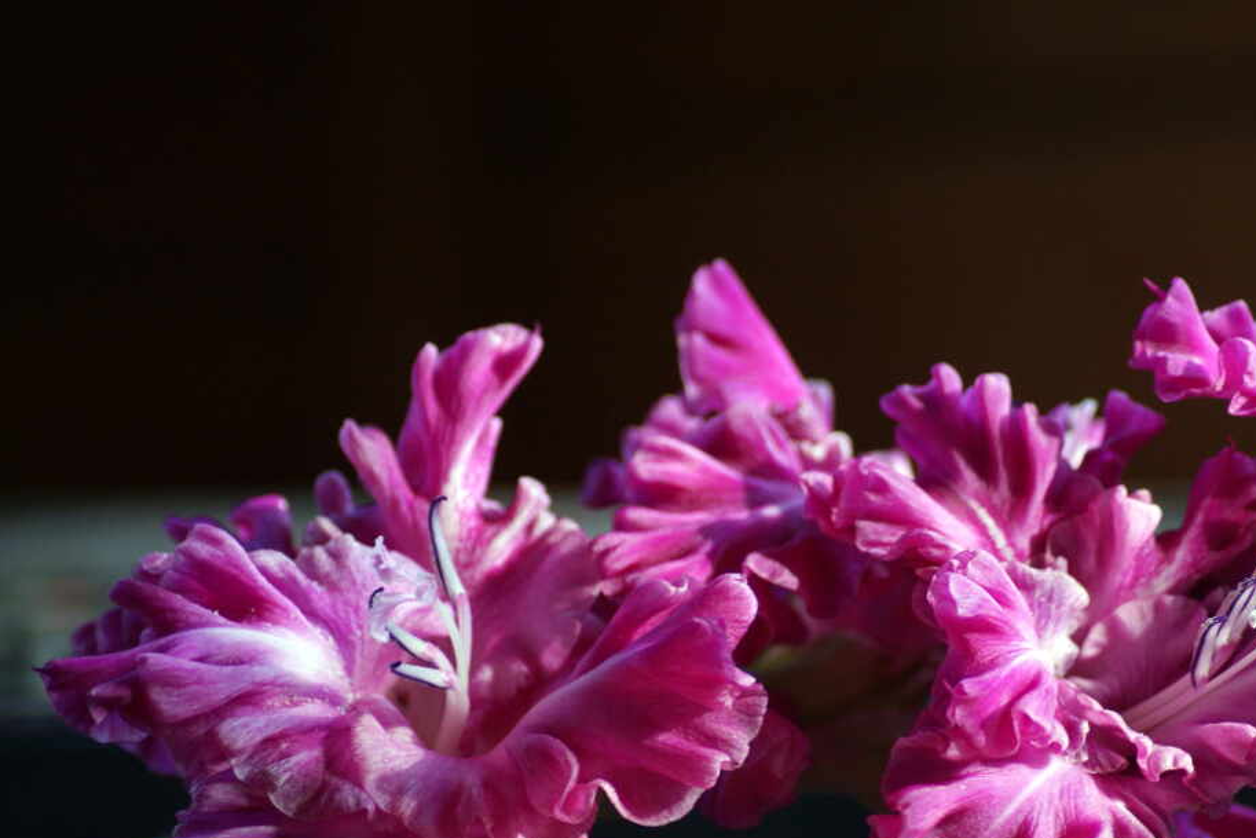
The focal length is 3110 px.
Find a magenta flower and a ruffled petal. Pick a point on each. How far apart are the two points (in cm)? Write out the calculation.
Magenta flower: pixel (749, 513), depth ≈ 51.1 cm
Ruffled petal: pixel (244, 668), depth ≈ 46.7 cm
Offset across the image ≈ 7.8 cm
Depth offset = 51.1 − 46.7 = 4.4 cm
Straight-line distance = √(offset across the image² + depth offset²) = √(7.8² + 4.4²) = 9.0 cm
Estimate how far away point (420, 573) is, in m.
0.500
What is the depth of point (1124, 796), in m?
0.466
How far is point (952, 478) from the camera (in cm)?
48.6
